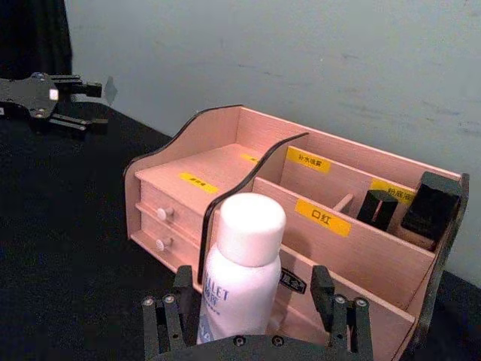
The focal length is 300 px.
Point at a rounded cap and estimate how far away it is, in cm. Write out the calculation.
Pixel: (252, 218)
Edge pixels: (247, 266), (255, 193)
Size in pixels = sqrt((255 - 247)^2 + (266 - 193)^2) = 73 px
Actual size: about 4.0 cm
Depth = focal length * actual size / size in pixels = 300 * 4.0 / 73 = 16.4 cm
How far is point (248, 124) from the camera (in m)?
0.410
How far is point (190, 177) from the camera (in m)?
0.313
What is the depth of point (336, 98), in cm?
40.9
